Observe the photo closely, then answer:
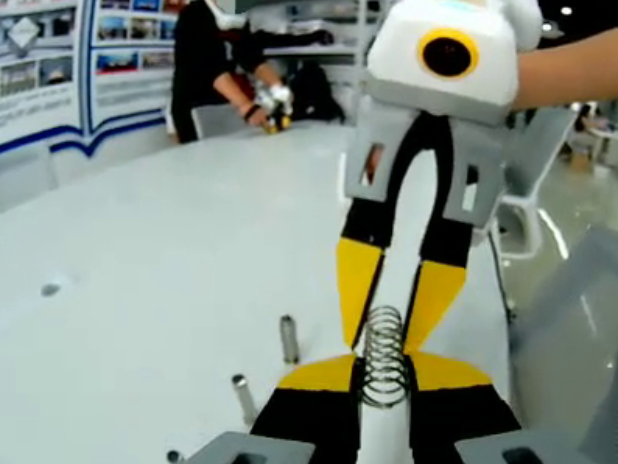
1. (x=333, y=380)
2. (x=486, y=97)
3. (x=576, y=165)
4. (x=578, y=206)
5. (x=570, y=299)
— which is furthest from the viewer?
(x=576, y=165)

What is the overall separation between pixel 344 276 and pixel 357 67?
219.8 centimetres

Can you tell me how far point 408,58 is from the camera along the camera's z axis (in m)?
0.13

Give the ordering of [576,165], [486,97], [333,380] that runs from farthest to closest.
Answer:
1. [576,165]
2. [486,97]
3. [333,380]

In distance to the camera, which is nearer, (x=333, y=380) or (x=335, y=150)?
(x=333, y=380)

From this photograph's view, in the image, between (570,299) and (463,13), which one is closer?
(463,13)

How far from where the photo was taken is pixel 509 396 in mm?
267

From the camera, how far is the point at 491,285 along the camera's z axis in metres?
0.41

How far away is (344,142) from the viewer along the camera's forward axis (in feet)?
4.27

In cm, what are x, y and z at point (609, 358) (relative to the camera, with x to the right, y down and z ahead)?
(24.4, 12.0, 17.7)

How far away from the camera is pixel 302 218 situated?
24.79 inches

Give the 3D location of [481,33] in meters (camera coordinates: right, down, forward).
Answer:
(0.069, -0.083, 0.105)

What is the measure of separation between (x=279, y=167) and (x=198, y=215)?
380 millimetres

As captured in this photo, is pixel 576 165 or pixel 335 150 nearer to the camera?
pixel 335 150

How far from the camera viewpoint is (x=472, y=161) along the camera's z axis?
0.15 meters

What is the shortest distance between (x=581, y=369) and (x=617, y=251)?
117 millimetres

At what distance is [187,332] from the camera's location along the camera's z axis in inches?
13.87

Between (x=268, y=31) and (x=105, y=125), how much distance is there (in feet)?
4.76

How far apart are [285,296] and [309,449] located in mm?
358

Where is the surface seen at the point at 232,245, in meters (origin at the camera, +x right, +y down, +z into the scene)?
(-0.127, 0.023, 0.537)

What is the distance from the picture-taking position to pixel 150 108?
221.7 cm

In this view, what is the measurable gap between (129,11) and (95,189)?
1828 millimetres

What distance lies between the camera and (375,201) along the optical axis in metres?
0.15
